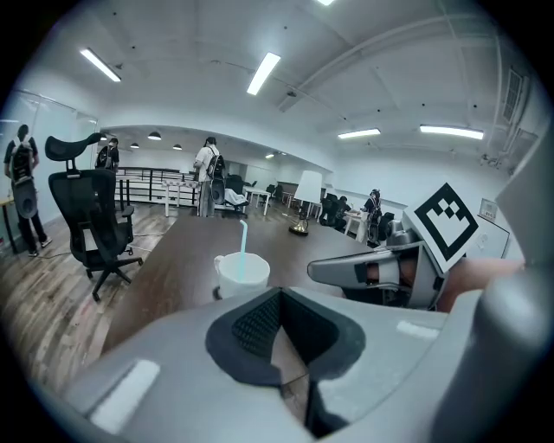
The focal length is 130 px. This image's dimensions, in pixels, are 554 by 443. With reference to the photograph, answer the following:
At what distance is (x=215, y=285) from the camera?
0.278 metres

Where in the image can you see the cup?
[242, 273]

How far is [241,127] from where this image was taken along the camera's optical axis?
9.903 feet

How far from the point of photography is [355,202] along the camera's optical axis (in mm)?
3883

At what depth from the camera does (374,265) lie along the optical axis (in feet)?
0.356

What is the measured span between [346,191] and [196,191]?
4.719 meters

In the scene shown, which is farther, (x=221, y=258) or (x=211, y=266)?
(x=211, y=266)

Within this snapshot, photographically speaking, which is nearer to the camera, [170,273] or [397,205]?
[170,273]

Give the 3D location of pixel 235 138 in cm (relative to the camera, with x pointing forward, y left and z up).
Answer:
(310.3, 118.6, 234.0)

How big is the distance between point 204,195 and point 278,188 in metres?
4.030

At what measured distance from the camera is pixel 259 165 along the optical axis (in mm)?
5233

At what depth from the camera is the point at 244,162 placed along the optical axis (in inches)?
195.54

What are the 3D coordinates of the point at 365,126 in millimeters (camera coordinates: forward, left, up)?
(2649, -2353, 2611)

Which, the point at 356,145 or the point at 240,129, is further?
the point at 356,145

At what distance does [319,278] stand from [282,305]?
0.068m

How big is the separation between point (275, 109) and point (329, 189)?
11.017 feet

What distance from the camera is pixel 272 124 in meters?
3.241

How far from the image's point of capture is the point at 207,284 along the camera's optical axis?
27.3 centimetres
